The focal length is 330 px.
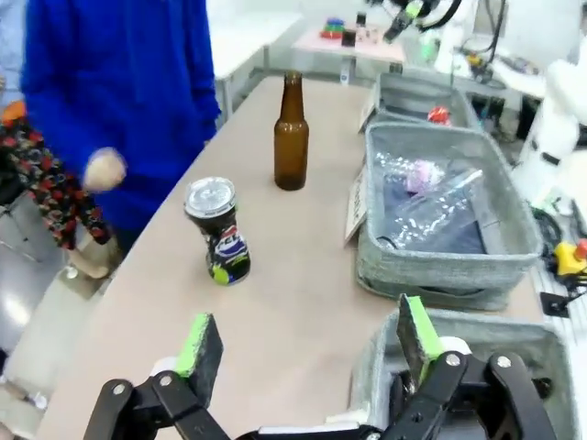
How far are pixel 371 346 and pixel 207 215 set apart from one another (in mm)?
203

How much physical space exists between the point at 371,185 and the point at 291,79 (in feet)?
0.599

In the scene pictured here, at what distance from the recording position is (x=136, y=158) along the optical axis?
63.6 centimetres

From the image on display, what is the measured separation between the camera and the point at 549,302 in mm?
533

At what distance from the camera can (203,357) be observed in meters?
0.114

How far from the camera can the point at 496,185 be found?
46.0 centimetres

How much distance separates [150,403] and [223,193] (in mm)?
268

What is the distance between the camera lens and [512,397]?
0.071m

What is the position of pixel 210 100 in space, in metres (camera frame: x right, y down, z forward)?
(-0.194, -0.290, 0.720)

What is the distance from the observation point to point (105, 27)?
0.420 m

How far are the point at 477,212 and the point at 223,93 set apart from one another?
3.660 ft

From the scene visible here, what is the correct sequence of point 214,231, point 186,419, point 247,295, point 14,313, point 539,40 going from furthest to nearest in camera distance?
1. point 539,40
2. point 14,313
3. point 247,295
4. point 214,231
5. point 186,419

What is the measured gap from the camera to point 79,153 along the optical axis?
47.2cm

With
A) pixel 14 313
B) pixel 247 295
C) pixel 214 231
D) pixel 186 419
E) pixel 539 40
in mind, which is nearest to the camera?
pixel 186 419

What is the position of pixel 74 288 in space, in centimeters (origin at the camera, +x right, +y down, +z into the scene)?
(-110.3, 31.8, 140.2)

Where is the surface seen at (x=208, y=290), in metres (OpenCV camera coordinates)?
(-0.107, 0.081, 0.402)

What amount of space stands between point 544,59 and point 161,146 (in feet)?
10.829

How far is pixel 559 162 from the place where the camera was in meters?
0.637

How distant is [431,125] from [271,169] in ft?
0.966

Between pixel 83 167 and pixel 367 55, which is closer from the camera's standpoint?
pixel 83 167

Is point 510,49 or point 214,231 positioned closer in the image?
point 214,231

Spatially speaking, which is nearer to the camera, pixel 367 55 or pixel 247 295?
pixel 247 295

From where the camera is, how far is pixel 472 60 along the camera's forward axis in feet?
5.460
